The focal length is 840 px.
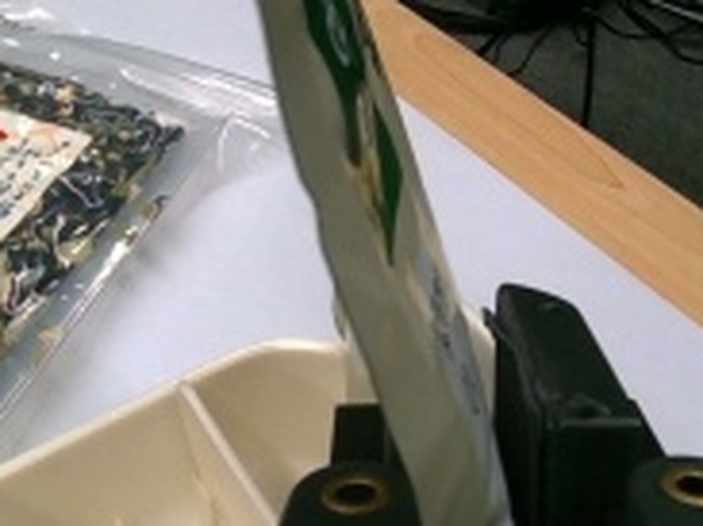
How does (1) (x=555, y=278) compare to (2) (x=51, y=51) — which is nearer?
(1) (x=555, y=278)

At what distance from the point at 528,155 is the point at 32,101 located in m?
0.197

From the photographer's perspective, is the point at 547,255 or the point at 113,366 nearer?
the point at 113,366

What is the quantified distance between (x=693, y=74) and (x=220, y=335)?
1589 mm

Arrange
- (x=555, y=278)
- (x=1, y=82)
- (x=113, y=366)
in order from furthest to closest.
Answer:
(x=1, y=82) > (x=555, y=278) > (x=113, y=366)

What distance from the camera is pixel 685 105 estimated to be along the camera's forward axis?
1.551m

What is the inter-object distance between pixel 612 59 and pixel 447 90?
1381 millimetres

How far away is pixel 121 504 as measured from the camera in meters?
0.196

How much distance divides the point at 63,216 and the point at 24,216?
12 mm

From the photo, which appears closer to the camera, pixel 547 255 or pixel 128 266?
pixel 128 266

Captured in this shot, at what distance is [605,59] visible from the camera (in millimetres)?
1640

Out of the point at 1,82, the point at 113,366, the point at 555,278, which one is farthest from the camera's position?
the point at 1,82

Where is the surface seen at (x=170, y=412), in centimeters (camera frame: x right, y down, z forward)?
(-4.0, 3.4, 19.0)

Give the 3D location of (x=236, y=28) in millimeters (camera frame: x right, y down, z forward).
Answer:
(-51, -106, 387)

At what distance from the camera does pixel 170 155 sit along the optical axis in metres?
0.303

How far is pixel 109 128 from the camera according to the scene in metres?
0.309

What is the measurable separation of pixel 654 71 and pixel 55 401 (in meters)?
1.598

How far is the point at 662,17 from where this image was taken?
1.765 meters

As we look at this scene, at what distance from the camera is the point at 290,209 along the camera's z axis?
307mm

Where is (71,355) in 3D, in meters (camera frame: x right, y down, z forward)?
(-0.081, 0.027, 0.247)

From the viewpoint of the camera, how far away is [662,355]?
272 millimetres

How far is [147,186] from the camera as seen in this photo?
0.291 metres

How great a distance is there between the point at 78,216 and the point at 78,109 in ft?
0.185
